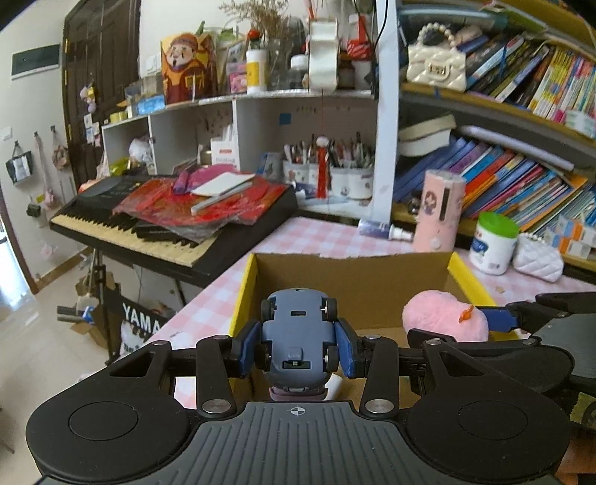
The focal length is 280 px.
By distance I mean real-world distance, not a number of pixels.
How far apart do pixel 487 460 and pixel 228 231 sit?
21.10 inches

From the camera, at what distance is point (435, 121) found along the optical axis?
1.633 ft

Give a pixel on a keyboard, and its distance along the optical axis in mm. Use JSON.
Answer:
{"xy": [153, 234], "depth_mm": 531}

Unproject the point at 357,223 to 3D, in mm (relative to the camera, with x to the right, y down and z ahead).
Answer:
(140, -83, 670)

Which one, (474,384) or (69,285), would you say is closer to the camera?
(474,384)

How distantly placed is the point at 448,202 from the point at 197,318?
451 mm

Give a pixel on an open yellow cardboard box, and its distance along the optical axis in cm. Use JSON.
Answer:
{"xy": [244, 295], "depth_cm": 24.0}

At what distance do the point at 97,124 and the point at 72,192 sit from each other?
793 mm

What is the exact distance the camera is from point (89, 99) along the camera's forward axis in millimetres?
1165

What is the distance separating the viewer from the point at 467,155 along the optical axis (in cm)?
51.9

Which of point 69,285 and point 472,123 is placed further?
point 69,285

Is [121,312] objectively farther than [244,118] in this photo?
Yes

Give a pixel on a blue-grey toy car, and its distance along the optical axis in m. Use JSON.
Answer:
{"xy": [298, 336], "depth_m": 0.134}

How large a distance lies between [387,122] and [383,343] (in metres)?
0.508

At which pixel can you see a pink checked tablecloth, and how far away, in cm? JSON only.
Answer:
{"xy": [320, 235], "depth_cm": 59.1}

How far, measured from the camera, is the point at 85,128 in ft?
4.428

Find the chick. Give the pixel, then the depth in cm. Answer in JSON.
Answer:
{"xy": [443, 317], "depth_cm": 17.5}

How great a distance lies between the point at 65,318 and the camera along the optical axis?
38.86 inches

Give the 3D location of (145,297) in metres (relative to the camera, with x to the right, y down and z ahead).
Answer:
(-0.714, 0.186, 1.141)

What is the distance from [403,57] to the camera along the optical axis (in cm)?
43.2

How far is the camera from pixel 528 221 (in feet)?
1.640

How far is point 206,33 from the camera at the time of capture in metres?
0.602
